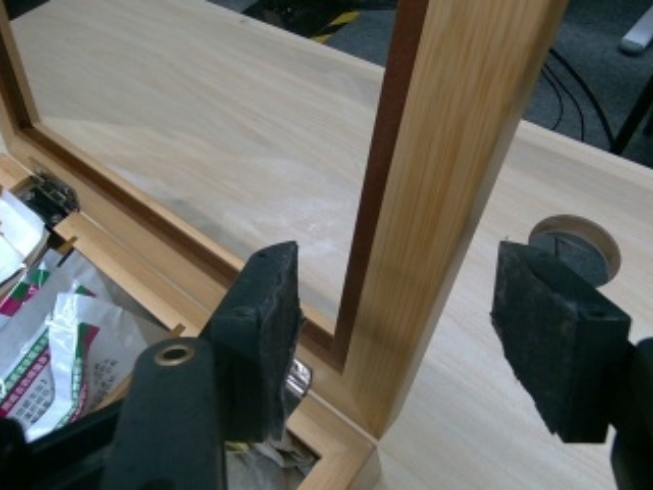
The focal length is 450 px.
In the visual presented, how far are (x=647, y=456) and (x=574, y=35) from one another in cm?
163.5

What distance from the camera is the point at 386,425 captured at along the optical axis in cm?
13.4

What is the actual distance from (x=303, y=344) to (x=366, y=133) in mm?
210

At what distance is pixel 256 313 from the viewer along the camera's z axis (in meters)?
0.073

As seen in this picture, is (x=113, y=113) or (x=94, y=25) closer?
(x=113, y=113)

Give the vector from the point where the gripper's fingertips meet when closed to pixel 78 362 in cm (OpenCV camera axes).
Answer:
(-10.2, 3.4, 4.7)

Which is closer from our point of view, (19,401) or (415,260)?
(415,260)

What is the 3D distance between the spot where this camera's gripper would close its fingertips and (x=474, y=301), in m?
0.140

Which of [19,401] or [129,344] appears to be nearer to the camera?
[19,401]

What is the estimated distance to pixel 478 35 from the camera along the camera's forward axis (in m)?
0.066

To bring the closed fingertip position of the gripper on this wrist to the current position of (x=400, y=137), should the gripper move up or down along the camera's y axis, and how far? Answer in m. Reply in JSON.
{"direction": "up", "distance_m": 0.026}

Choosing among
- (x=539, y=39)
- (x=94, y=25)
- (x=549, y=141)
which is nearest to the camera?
(x=539, y=39)

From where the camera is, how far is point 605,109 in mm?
1156

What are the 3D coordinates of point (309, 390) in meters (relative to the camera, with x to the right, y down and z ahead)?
(-0.005, 0.048, 0.145)

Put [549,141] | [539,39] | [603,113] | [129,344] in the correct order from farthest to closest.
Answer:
[603,113] > [549,141] > [129,344] > [539,39]

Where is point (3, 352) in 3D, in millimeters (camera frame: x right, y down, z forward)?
(-107, 36, 155)

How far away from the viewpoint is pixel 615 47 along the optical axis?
4.222 ft

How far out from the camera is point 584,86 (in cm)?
120.8

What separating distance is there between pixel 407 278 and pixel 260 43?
355 mm

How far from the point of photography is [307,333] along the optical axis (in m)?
0.139

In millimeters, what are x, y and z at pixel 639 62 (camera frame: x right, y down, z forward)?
(929, -542, 1240)

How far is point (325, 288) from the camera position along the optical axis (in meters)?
0.250

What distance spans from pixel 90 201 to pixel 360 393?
0.463 feet

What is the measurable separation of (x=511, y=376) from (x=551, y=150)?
0.161m

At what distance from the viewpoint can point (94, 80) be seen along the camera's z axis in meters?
0.389

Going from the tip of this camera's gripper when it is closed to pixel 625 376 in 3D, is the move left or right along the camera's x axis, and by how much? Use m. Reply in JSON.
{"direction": "right", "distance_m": 0.030}

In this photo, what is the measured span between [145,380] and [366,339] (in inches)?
2.56
